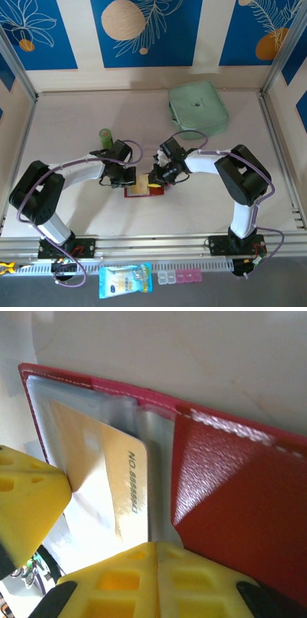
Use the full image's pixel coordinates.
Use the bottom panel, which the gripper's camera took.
(1) Is the tan-orange credit card at (x=119, y=471) nearer the camera than the dark red card holder at (x=257, y=502), or is it the reverse?
Solution: The dark red card holder
(2) Give the depth of point (x=126, y=494) relative to the camera.
Solution: 8.8 cm
(3) How far away from the viewer does point (x=167, y=502) sit?
Solution: 8.1 cm
(4) Looking at this photo, what's the depth of point (x=182, y=421)?
Solution: 6.3 cm
(5) From the tan-orange credit card at (x=119, y=471), how far is the dark red card holder at (x=257, y=502)?
Solution: 4.5 cm
(6) Give the 3D distance separating point (x=167, y=502) and point (x=247, y=548).
Solution: 2.7 cm
(7) How much is the distance from point (x=182, y=421) to point (x=252, y=368)?
Solution: 2.0 cm
(8) What's the distance to point (x=247, y=548) from the camera position?
Solution: 6.5 cm
